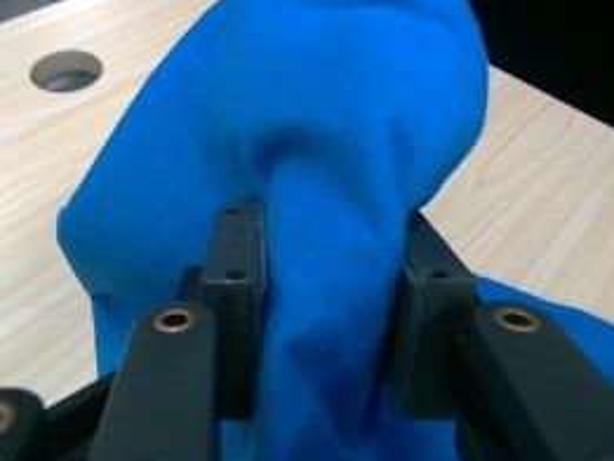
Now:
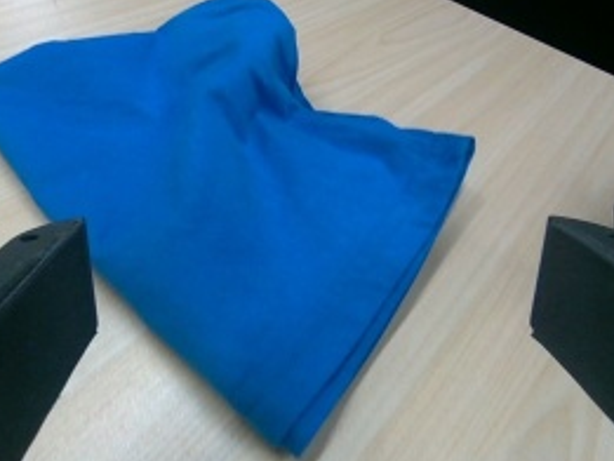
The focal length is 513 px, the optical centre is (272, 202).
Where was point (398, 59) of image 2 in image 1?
[501, 211]
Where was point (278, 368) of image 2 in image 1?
out of view
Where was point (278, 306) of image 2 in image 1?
out of view
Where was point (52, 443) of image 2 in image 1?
out of view
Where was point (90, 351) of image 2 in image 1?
out of view
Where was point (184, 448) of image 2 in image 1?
out of view
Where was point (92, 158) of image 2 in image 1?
hidden
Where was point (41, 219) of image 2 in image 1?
out of view
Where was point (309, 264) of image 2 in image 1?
out of view
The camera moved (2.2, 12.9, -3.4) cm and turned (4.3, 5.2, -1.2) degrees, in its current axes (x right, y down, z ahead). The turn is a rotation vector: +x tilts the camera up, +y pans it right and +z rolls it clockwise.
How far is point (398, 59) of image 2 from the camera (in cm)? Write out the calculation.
In image 1: (501, 211)
Lens distortion: small
With the camera's turn undone = (501, 211) rotated by (-4.3, -5.2, 1.2) degrees = (447, 253)
Parallax in y = 253 − 59 = 194 px
Pixels from centre = 253 − 202 = 51 px
Depth = (focal length × move down − pixels from centre × move ahead) / parallax = (513 × 12.9 − 51 × (-3.4)) / 194 = (6617.7 − (-173.4)) / 194 = 6791.1 / 194 = 35.0 cm
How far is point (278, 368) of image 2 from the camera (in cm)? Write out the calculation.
In image 1: out of view, so can't triangulate
Depth ≈ 15.9 cm
